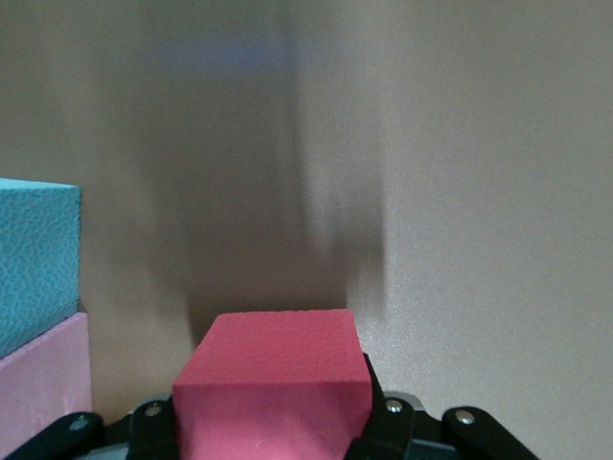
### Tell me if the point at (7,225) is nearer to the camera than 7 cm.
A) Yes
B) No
B) No

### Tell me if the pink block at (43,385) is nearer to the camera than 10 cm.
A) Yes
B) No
B) No

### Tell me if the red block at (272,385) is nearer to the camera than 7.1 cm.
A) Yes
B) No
B) No

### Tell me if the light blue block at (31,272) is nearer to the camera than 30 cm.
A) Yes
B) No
A) Yes

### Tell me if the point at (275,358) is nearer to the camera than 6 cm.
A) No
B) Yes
A) No

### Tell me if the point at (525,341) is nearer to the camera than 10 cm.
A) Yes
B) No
B) No

